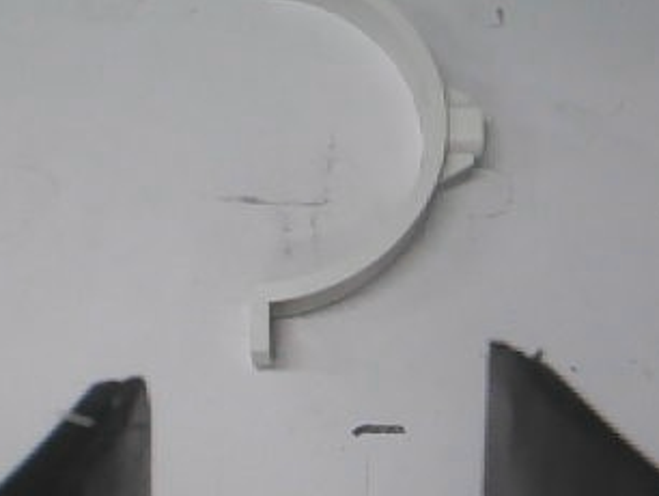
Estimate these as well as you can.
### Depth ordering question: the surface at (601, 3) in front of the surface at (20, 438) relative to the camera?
no

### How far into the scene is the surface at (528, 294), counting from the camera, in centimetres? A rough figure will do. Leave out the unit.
34

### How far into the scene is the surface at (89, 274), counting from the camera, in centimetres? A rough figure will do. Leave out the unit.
34

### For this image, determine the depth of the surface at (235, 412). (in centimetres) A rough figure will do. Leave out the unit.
33

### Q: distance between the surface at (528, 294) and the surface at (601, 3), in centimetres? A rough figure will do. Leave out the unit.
11

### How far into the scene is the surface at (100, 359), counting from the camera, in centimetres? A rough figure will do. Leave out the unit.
33

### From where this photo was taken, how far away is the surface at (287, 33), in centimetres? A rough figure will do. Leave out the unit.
37

